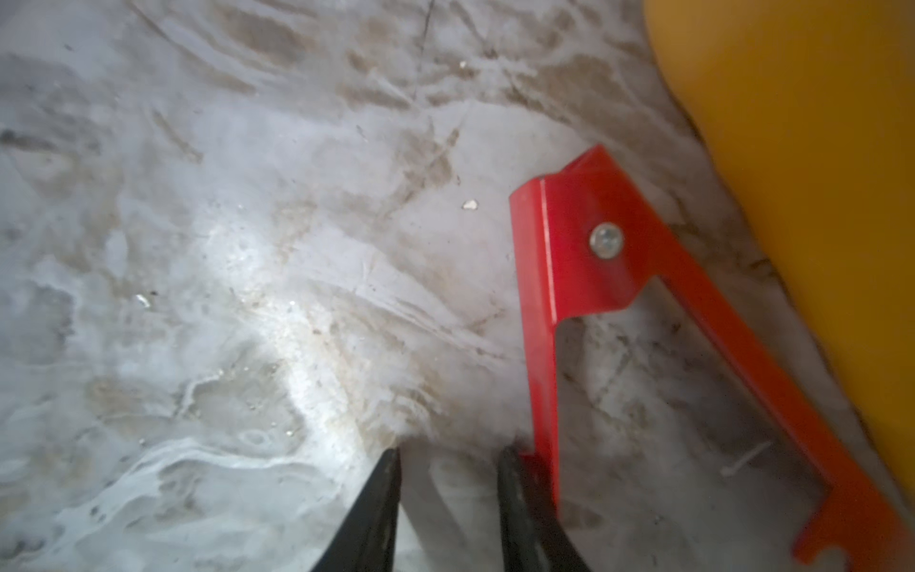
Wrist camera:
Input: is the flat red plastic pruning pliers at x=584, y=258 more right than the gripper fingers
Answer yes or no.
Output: yes
